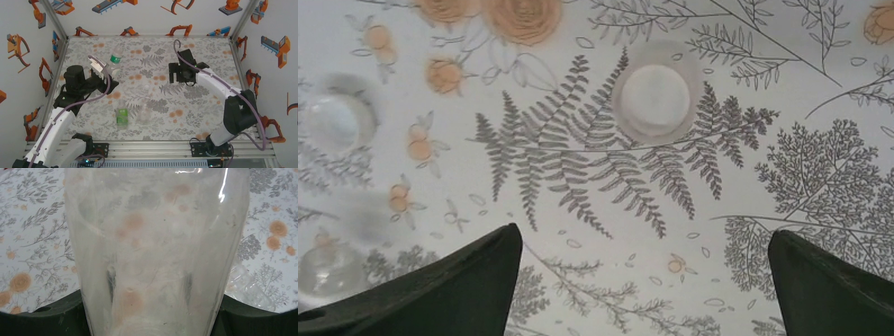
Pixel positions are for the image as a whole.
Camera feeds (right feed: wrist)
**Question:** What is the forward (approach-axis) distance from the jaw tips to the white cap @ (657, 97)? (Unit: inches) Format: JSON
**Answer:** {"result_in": 3.7}

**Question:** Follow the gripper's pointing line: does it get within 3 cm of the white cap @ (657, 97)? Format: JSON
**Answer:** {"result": true}

